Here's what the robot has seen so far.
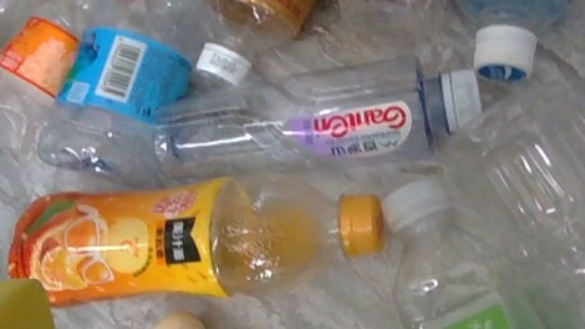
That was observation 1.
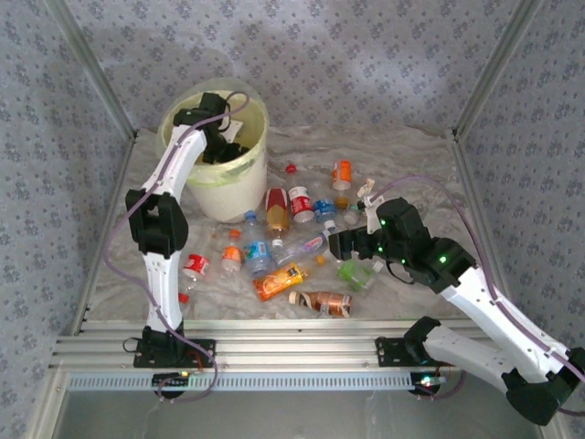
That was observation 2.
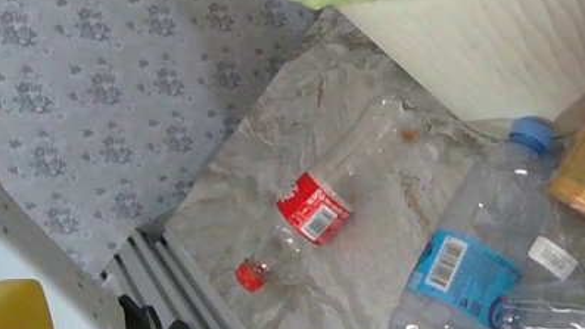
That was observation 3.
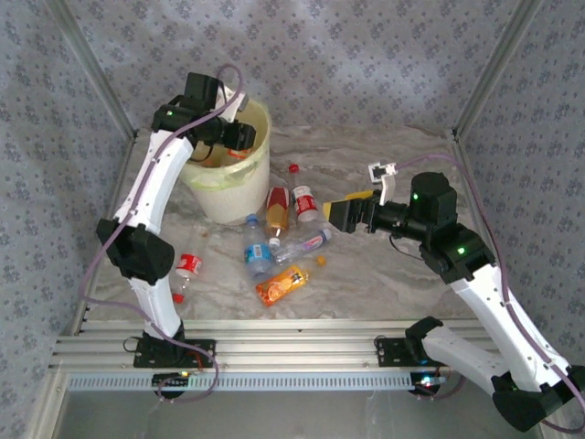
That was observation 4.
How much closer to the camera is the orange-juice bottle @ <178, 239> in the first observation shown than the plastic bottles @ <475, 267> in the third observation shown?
10.6cm
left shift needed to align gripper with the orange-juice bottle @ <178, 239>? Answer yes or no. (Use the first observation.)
Yes
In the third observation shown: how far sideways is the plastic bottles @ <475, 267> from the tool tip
Right 10.1cm
